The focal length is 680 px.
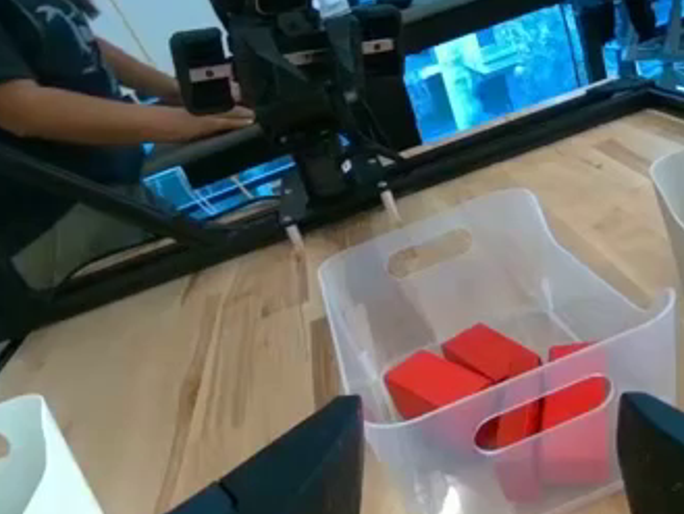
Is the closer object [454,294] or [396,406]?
[396,406]

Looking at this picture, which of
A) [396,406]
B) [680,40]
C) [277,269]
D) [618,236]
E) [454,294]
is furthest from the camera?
[680,40]

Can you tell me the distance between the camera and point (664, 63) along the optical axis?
312.2 cm

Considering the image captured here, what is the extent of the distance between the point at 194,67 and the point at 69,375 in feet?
0.951

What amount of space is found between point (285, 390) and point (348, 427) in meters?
0.374

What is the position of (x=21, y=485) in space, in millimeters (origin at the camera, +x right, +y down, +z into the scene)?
(-185, 134, 410)

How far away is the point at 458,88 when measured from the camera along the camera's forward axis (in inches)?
116.58

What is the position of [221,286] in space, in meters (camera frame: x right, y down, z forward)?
(-0.117, 0.030, 0.692)

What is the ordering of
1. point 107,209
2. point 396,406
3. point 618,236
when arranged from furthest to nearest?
point 107,209 → point 618,236 → point 396,406

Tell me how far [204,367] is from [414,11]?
2.535ft

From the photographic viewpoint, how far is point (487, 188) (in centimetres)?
67.2

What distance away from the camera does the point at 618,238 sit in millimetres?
482

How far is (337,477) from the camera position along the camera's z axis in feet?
0.279

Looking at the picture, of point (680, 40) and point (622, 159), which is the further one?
point (680, 40)

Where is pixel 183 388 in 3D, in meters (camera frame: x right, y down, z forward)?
(-0.116, 0.098, 0.517)

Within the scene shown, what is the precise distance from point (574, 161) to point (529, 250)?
0.975 feet

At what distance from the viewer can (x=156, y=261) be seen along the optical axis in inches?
30.91

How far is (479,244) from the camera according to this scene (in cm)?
40.9

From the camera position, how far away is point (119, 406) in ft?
1.733

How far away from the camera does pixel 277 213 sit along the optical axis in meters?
0.772

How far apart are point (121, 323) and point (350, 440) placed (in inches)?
25.30

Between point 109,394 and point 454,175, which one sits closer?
point 109,394

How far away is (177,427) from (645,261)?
338 mm
